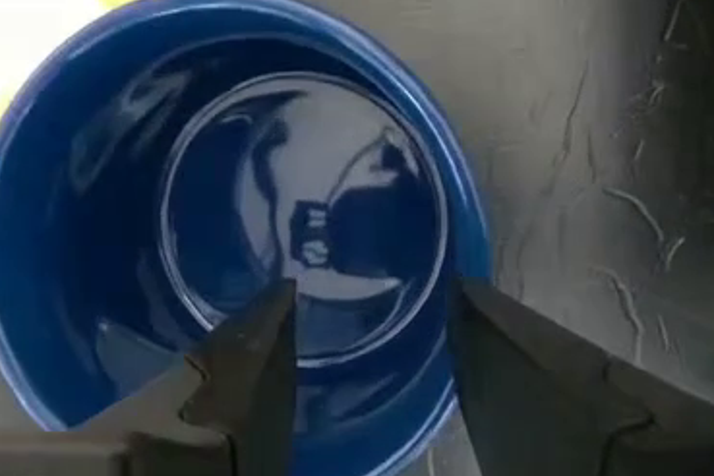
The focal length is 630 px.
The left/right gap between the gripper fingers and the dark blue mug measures 3.7 cm to the left.
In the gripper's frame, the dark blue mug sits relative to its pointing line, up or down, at 0.1 cm up.
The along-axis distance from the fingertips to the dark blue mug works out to 8.2 cm.
